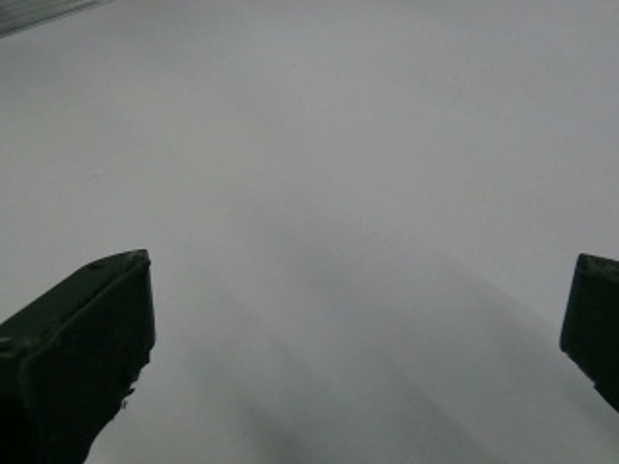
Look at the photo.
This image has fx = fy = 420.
1. So how far is the spot at (74, 277) from the spot at (532, 58)?
a) 0.142 m
b) 0.271 m
c) 0.515 m
d) 0.980 m
b
2. So how far is the spot at (457, 178) from the spot at (76, 432)?
a) 0.301 m
b) 0.546 m
c) 0.166 m
c
3. So how far is the spot at (389, 410) from the spot at (207, 173)?
a) 0.218 m
b) 0.125 m
b
